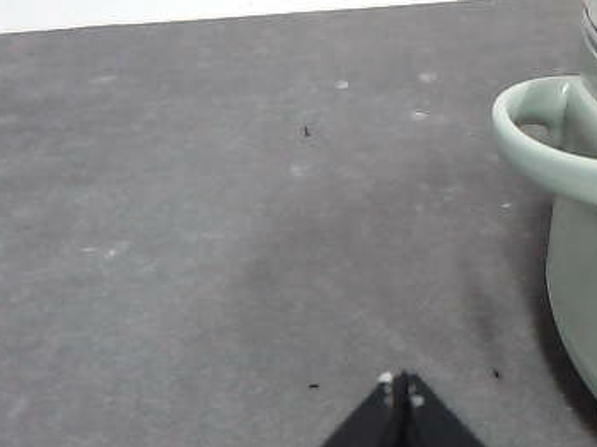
In the real scene, the surface at (157, 179) and the surface at (289, 34) are separated by 26 cm, point to point.
From the surface at (527, 50) to the surface at (72, 188) it is 35 cm.
Of the surface at (294, 183) and the surface at (48, 24), the camera is closer to the surface at (294, 183).
The distance from the surface at (294, 183) to the surface at (396, 103) is 12 cm.
Of the surface at (289, 34) and the surface at (157, 179), the one sitting further away is the surface at (289, 34).
